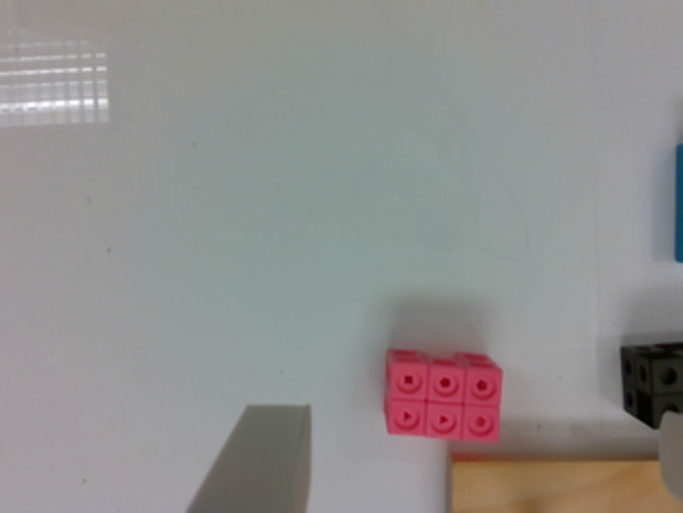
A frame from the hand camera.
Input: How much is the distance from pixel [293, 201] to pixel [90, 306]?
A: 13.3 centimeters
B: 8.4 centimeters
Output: A
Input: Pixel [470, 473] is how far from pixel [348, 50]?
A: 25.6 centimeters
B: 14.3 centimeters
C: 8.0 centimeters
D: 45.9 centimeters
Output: A
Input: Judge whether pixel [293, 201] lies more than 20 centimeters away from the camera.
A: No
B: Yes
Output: B
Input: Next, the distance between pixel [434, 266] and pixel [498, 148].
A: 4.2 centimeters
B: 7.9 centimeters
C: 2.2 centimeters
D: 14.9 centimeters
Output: B
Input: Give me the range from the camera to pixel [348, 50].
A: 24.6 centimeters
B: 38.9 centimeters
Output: B
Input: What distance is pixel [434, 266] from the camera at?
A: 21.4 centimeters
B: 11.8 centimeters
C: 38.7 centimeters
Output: C
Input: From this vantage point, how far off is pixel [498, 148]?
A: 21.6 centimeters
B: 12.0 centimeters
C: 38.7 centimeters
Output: C
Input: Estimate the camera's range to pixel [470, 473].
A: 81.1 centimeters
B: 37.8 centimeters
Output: B
